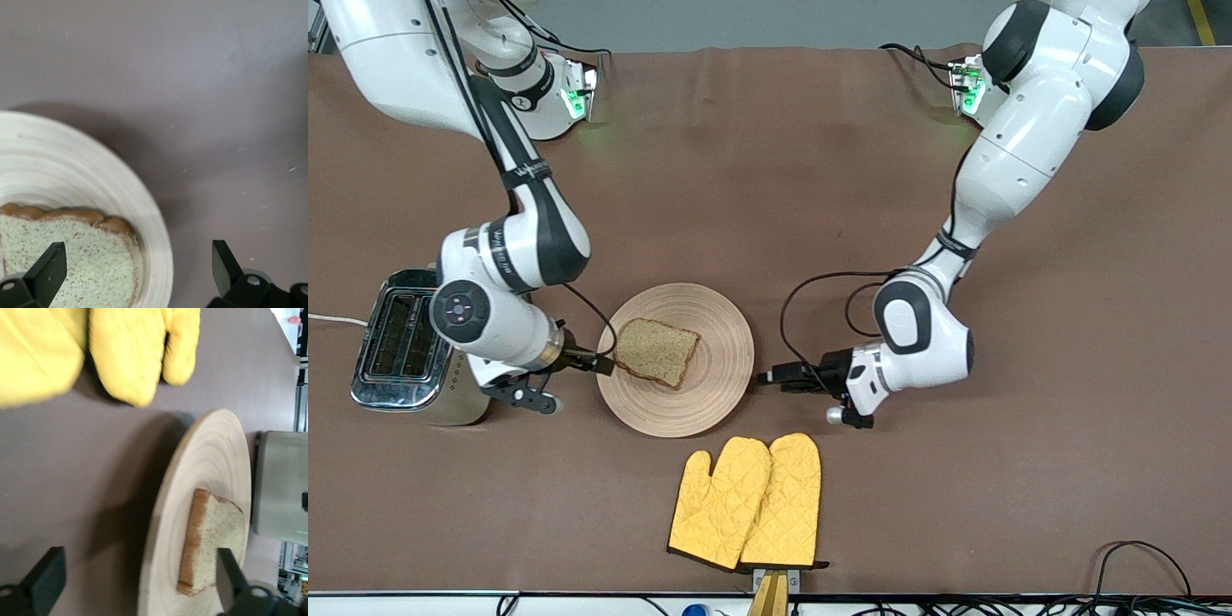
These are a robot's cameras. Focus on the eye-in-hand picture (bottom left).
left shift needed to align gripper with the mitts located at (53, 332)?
yes
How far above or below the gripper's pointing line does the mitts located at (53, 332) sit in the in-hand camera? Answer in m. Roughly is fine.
0.13 metres up
